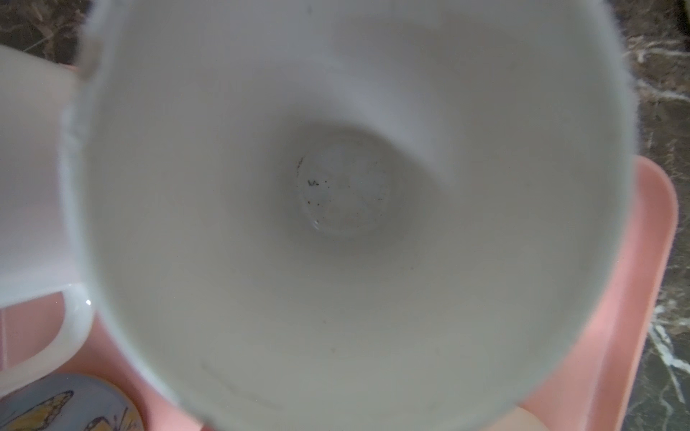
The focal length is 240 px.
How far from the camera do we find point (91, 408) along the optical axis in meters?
0.13

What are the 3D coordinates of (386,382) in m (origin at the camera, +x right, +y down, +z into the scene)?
(0.008, 0.029, 0.044)

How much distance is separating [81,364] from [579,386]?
307mm

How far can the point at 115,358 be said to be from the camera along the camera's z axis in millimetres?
146

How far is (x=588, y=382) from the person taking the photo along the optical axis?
15.2cm

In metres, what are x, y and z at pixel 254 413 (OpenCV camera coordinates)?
(-0.015, 0.031, 0.040)

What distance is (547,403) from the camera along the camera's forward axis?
153mm

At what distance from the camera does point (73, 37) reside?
0.13 meters

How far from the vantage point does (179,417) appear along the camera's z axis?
0.494ft

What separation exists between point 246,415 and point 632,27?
237mm

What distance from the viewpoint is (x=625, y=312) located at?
0.472 feet

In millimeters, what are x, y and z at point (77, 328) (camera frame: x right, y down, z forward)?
(-137, 55, 124)

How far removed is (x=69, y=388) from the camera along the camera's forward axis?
131 millimetres

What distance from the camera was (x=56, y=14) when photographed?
0.13 meters
